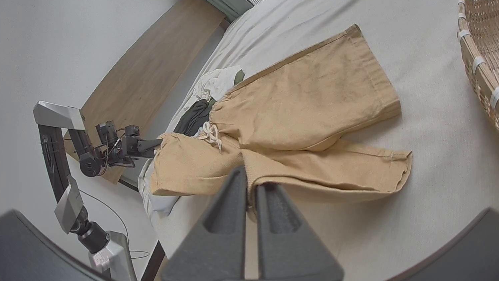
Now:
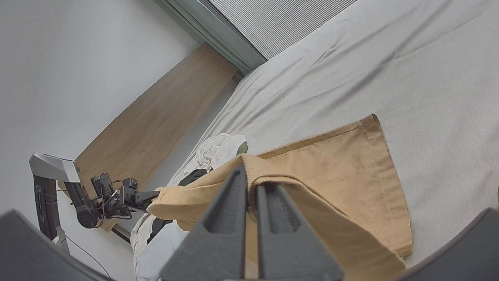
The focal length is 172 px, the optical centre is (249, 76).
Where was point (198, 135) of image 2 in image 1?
[191, 79]
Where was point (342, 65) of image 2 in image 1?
out of view
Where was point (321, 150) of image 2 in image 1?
[313, 58]
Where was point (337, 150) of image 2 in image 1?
[327, 54]
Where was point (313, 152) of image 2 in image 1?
[306, 60]
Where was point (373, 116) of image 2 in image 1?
[356, 25]
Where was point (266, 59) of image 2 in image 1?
[253, 4]
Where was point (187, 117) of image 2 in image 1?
[179, 62]
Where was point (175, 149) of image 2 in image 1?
[170, 95]
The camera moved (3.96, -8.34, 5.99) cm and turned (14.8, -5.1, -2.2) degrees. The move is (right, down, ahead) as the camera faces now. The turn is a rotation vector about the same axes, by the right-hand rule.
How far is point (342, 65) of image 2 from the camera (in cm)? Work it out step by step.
Same point in image 1: out of view, so can't triangulate
Depth by eye ≈ 47.1 cm
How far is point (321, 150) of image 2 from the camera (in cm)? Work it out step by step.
Same point in image 1: (313, 58)
Lens distortion: too large to triangulate
Depth by eye ≈ 30.8 cm
